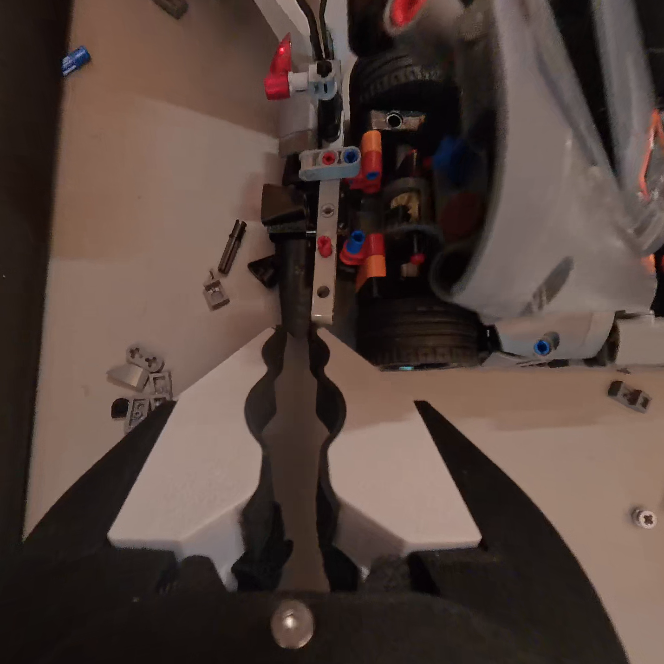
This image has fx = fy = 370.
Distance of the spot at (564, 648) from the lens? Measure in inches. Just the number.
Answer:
2.0
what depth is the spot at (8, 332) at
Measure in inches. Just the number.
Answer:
5.2
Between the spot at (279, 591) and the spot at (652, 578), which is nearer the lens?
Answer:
spot at (279, 591)
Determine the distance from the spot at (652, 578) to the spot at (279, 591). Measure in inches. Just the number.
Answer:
6.3
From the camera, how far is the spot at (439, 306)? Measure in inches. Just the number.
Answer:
5.2
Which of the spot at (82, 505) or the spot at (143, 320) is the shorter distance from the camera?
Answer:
spot at (82, 505)
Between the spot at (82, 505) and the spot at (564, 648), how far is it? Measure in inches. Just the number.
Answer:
3.1
